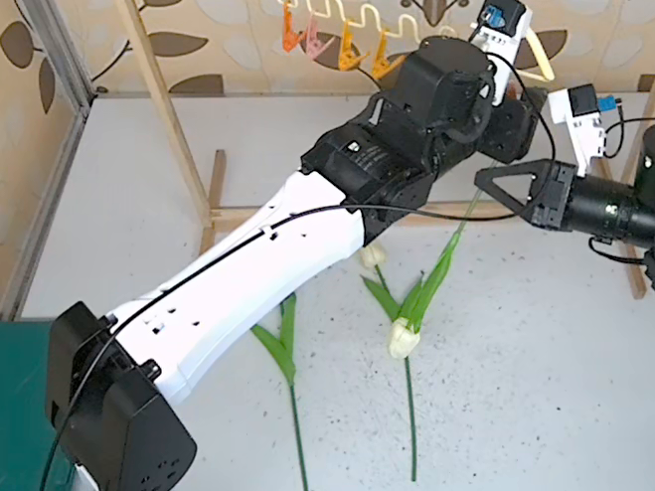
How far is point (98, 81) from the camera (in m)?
1.261
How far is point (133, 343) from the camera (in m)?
0.460
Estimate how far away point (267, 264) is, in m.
0.494
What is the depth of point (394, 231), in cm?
57.5
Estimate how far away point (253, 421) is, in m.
0.895
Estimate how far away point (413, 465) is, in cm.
85.6
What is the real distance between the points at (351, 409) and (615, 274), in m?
0.408
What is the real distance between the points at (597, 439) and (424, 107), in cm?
54.2
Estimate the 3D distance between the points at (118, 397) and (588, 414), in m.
0.638
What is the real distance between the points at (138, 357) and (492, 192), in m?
0.403
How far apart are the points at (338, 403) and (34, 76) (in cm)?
69.4
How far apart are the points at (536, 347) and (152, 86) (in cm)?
58.7
